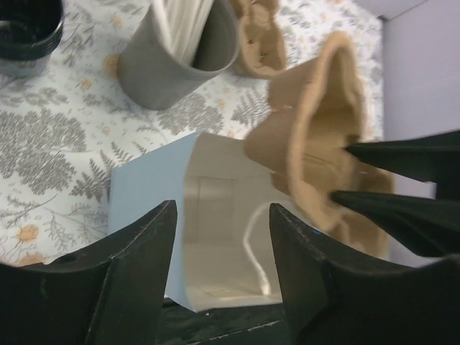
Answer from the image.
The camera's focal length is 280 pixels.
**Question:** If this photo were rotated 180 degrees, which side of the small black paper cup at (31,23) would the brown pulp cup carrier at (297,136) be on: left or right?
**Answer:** Left.

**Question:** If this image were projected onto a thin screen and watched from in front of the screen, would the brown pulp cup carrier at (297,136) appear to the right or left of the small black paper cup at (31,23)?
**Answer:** Right.

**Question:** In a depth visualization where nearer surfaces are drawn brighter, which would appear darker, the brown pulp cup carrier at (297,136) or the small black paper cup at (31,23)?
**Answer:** The small black paper cup.

